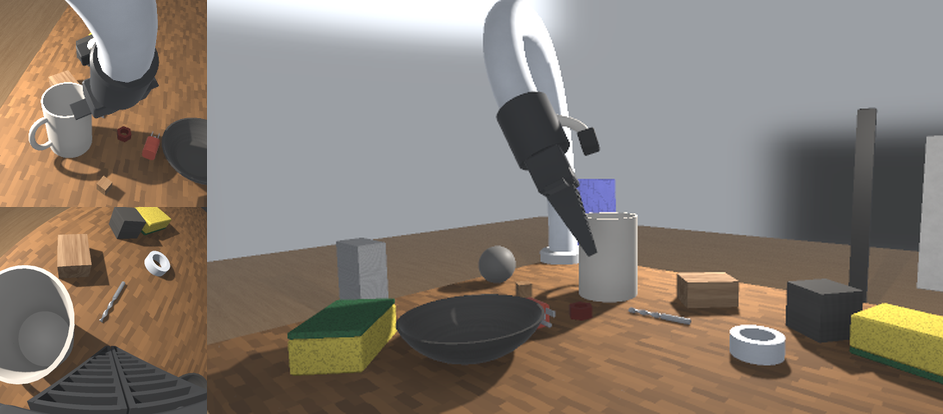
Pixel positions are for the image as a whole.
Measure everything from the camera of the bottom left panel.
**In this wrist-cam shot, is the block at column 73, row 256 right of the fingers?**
No

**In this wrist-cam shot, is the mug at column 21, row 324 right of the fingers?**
No

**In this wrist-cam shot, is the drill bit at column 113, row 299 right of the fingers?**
Yes

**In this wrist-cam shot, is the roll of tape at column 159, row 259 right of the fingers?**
Yes

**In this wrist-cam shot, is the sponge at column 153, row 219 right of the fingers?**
Yes

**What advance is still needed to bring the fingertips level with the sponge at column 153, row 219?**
I'd say 16.7 cm.

